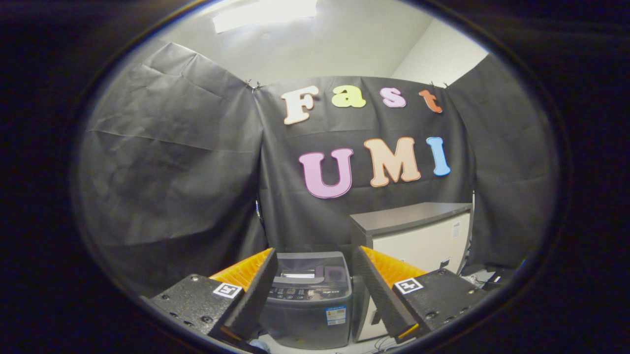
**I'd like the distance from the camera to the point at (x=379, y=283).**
77 mm

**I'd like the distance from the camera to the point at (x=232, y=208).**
618 mm

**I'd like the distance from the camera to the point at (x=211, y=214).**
494 mm

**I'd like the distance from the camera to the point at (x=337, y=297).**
302 mm

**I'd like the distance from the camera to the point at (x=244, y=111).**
805 mm

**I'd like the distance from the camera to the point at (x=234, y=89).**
707 mm

